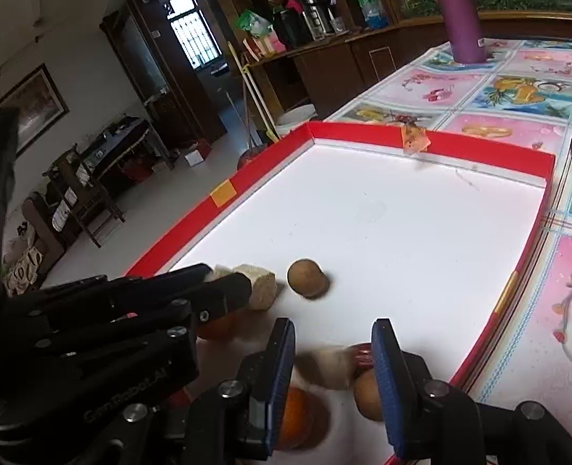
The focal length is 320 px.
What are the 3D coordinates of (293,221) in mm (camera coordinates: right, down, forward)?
(6, -9, 264)

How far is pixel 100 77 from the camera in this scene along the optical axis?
3810 millimetres

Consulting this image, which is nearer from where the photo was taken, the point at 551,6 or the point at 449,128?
the point at 449,128

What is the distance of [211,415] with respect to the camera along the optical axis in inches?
2.70

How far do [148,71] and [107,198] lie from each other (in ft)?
6.759

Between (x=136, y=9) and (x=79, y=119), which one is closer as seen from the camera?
(x=136, y=9)

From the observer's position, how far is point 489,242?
0.166 m

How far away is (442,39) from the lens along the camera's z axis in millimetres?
1079

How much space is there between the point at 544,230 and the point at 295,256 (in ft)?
0.561

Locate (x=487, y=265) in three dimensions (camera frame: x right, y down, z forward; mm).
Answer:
(112, 18, 156)

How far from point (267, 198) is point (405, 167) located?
13.1 cm

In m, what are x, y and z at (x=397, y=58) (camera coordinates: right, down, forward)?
(0.491, -0.826, 1.299)

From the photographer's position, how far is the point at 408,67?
1.512ft

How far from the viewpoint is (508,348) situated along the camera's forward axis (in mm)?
119

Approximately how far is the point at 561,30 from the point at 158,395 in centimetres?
137.8

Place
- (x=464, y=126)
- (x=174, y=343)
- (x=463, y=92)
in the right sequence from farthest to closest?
(x=463, y=92)
(x=464, y=126)
(x=174, y=343)

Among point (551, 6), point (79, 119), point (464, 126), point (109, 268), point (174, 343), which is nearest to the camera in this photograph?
point (174, 343)

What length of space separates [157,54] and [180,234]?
143.45 inches

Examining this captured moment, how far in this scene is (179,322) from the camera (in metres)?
0.121

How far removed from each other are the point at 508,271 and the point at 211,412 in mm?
161

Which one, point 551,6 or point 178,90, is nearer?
point 551,6

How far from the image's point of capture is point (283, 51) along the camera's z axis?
64.27 inches

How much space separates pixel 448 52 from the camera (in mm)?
479
